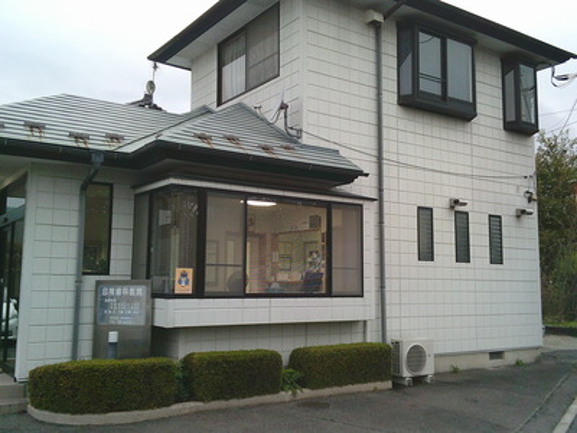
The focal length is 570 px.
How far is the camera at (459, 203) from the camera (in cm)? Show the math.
Edge pixels: (450, 203), (468, 201)
Actual size: about 30.1 cm
Size in pixels = sqrt((468 - 450)^2 + (203 - 201)^2) = 18 px
Depth = focal length * actual size / size in pixels = 570 * 30.1 / 18 = 953.2 cm
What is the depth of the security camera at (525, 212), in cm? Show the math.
Edge pixels: (515, 212), (533, 211)
Actual size: about 34.8 cm
Size in pixels = sqrt((533 - 515)^2 + (212 - 211)^2) = 18 px
Depth = focal length * actual size / size in pixels = 570 * 34.8 / 18 = 1102.0 cm
